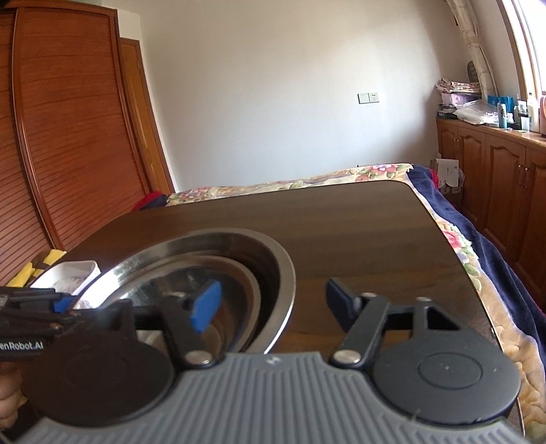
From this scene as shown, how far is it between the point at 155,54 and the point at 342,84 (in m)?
1.802

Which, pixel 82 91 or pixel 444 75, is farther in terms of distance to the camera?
pixel 444 75

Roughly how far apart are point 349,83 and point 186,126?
148.9 centimetres

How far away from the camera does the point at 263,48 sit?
171.8 centimetres

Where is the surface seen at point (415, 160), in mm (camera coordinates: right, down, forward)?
(1179, -544, 1862)

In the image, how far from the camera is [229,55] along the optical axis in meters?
1.788

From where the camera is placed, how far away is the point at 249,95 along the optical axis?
1.925 metres

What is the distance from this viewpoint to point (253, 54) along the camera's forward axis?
1.759 meters

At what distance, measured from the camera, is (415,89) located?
5.268ft

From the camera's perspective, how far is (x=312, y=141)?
1.996 m

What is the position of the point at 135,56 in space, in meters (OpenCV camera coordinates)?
(-1.334, -1.607, 1.747)

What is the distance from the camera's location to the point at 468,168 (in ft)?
4.272

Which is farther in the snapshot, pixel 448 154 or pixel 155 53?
pixel 155 53

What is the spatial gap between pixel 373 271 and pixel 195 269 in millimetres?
147

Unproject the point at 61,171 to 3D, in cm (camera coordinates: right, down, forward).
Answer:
(-92.7, -23.4, 78.8)

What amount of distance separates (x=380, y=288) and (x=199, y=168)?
234.5cm

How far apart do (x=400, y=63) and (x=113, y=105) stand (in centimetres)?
205.4

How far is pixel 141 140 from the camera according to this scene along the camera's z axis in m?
1.289

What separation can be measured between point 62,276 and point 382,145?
2.135 m

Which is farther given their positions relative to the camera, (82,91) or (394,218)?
(82,91)

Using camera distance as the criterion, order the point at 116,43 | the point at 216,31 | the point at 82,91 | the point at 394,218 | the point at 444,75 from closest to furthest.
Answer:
the point at 394,218 < the point at 82,91 < the point at 116,43 < the point at 444,75 < the point at 216,31

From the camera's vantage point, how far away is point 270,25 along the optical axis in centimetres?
161.1

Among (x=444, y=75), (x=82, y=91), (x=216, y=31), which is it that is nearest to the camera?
(x=82, y=91)
